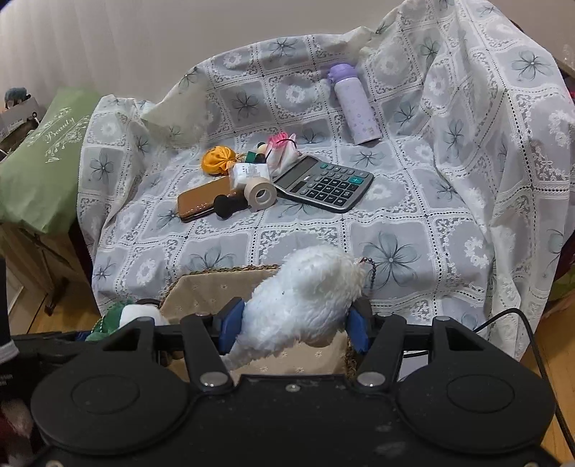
From the viewpoint of this photo, the spot at (369, 138) is 523 mm away.
Of the spot at (438, 338) and the spot at (269, 263), the one farther from the camera is the spot at (269, 263).
The spot at (152, 262) has a depth from the camera of 386 mm.
The distance from the camera to the spot at (180, 127) comes out to 641 mm.
The camera sees the spot at (495, 323) at a depth of 271 mm.
Between the spot at (495, 323) and the spot at (178, 198), the distance is 566 mm.
The distance from the camera to the spot at (178, 198) is 481 mm.
The distance separating the spot at (180, 127) and the spot at (152, 262) is roughly 429 mm.
